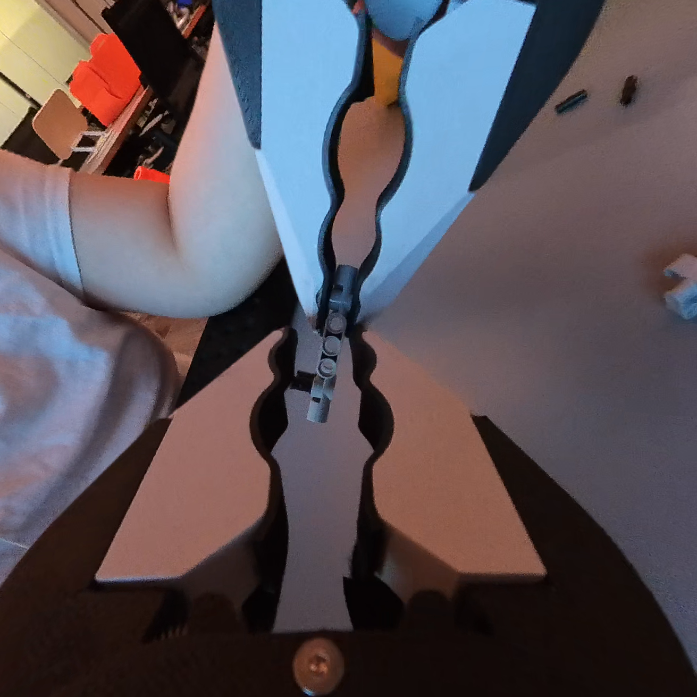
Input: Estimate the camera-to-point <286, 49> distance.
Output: about 11.1 centimeters
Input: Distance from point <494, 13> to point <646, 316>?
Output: about 13.1 centimeters
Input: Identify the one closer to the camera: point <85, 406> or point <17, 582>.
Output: point <17, 582>
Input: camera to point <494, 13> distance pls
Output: about 10.4 centimeters
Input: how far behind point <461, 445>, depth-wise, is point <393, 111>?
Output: about 31.8 centimeters
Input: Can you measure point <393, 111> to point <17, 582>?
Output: about 43.7 centimeters
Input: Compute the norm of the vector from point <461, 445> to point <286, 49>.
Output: about 10.5 centimeters
